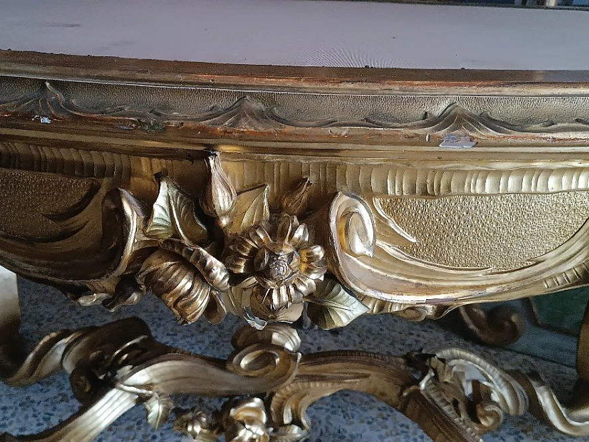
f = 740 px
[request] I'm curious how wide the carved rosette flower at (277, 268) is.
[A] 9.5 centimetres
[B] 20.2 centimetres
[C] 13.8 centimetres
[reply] [A] 9.5 centimetres
